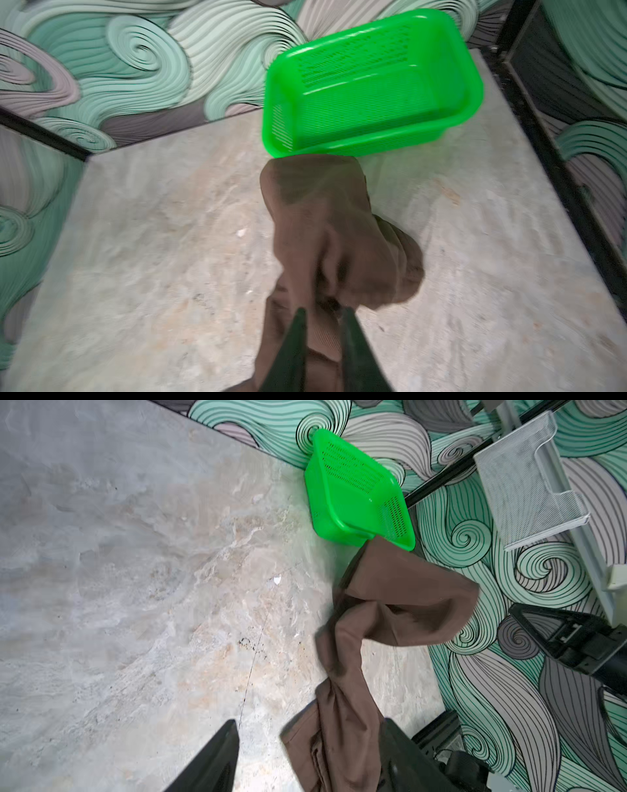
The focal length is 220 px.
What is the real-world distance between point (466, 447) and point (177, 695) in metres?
0.965

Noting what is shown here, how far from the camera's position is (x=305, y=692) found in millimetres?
424

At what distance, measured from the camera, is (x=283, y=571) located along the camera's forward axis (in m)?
0.473

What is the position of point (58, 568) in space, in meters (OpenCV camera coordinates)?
(-0.303, -0.039, 0.266)

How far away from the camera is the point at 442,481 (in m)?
0.773

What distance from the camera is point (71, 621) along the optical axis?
0.856ft

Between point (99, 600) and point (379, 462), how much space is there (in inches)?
29.69

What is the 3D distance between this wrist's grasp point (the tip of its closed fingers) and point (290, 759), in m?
0.339

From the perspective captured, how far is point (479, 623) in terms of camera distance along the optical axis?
714 mm

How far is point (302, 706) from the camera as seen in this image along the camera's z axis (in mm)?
412

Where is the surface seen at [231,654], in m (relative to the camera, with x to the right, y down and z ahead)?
(-0.127, 0.080, 0.360)

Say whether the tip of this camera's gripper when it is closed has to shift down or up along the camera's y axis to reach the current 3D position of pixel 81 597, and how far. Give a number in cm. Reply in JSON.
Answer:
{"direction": "up", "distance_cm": 5.6}

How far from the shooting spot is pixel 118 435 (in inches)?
13.66

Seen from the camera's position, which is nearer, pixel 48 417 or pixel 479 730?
pixel 48 417

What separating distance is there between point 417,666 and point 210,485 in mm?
715

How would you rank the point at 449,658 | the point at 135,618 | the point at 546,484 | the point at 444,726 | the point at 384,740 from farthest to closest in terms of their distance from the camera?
1. the point at 449,658
2. the point at 444,726
3. the point at 546,484
4. the point at 135,618
5. the point at 384,740

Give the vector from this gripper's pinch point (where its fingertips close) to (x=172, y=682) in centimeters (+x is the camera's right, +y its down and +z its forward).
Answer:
(-18.7, 5.2, 20.9)

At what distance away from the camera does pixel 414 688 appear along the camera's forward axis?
0.646 metres

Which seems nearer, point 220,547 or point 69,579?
point 69,579

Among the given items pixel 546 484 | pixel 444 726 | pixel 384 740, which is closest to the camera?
pixel 384 740

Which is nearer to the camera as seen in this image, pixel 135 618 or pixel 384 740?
pixel 384 740

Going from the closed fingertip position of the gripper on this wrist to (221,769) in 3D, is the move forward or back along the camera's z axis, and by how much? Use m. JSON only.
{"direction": "back", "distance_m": 0.021}

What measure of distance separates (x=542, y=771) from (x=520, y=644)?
32.2cm

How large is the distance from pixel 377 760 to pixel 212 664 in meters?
0.343

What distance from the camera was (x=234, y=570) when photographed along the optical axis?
1.326 ft

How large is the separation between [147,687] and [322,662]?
29.8 centimetres

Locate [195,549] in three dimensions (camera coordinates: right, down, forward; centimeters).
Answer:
(-19.1, -8.3, 37.2)
